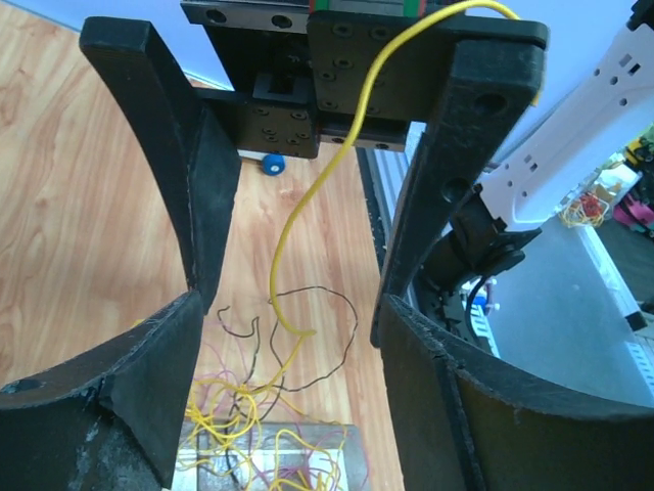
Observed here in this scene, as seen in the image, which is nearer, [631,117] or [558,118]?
[631,117]

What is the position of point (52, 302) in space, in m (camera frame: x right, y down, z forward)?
(-0.213, 0.044, 0.326)

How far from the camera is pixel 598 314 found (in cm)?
78.1

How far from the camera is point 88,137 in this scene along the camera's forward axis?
43.0 cm

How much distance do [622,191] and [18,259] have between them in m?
4.192

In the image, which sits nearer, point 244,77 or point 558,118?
point 244,77

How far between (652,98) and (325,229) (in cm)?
32.7

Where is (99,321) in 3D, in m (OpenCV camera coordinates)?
(-0.181, 0.061, 0.337)

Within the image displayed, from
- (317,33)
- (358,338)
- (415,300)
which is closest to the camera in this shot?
(317,33)

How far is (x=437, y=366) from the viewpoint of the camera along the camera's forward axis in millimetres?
92

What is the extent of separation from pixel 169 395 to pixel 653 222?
4.283 meters

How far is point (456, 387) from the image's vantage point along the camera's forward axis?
0.274ft

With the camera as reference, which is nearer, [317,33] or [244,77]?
[317,33]

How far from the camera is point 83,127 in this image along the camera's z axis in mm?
434

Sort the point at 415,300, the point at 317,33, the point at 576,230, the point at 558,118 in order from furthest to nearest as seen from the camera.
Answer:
the point at 576,230, the point at 415,300, the point at 558,118, the point at 317,33

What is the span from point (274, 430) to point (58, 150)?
12.79 inches

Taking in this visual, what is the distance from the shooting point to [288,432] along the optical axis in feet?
1.103

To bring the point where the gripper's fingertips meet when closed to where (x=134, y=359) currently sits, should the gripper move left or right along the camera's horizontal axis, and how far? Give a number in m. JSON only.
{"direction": "left", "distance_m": 0.025}

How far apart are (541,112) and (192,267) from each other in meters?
0.708

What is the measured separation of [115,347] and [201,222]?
0.273 feet

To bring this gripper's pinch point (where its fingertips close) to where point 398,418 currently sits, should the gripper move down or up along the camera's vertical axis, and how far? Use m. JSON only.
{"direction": "down", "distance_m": 0.029}

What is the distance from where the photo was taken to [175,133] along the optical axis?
5.66 inches

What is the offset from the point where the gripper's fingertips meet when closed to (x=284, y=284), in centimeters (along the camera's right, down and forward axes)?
(-3.2, 2.2, 31.0)

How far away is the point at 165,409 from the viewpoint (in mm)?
103

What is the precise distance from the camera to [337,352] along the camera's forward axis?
0.448 meters

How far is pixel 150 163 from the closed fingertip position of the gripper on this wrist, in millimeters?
70

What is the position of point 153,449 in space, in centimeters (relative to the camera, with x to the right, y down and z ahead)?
(-3.9, 4.6, 9.5)
